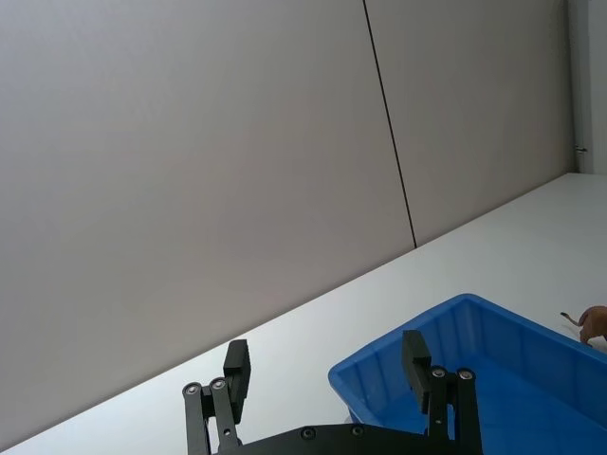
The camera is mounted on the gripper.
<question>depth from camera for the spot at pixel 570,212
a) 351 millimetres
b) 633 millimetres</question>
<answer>b)</answer>
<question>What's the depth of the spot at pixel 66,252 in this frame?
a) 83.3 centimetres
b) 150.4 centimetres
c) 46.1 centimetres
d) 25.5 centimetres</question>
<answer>c)</answer>
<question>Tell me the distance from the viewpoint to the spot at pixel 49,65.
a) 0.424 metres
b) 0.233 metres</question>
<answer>a)</answer>
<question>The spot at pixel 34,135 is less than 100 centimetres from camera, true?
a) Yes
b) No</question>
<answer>a)</answer>
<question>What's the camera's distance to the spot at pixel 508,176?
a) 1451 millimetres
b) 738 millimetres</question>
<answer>b)</answer>
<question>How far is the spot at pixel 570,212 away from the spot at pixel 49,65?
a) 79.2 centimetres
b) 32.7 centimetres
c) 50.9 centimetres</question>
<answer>a)</answer>
